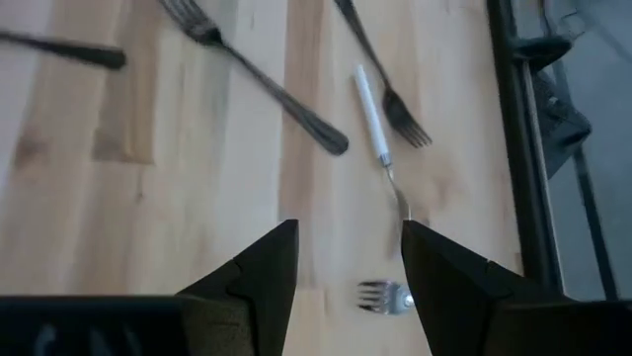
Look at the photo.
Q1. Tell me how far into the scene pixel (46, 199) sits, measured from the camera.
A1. 20.5 centimetres.

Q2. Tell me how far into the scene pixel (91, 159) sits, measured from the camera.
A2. 21.8 centimetres.

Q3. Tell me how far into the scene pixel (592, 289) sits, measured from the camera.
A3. 133.6 centimetres.

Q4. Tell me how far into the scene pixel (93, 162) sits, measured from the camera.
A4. 21.8 centimetres.

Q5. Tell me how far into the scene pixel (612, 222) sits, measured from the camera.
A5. 147.3 centimetres.

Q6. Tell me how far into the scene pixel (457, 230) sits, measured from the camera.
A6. 28.0 centimetres.

